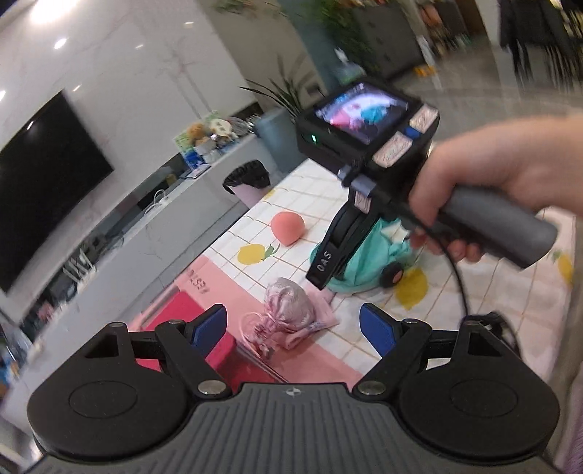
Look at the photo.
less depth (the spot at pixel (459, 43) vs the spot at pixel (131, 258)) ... The spot at pixel (131, 258).
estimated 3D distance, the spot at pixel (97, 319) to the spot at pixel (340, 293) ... 1.72 metres.
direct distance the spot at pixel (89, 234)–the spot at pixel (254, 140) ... 1.30 metres.
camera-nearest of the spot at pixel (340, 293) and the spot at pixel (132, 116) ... The spot at pixel (340, 293).
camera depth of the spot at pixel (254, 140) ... 1.74 metres.
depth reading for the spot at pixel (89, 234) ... 1.45 metres.
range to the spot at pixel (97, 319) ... 1.35 metres.
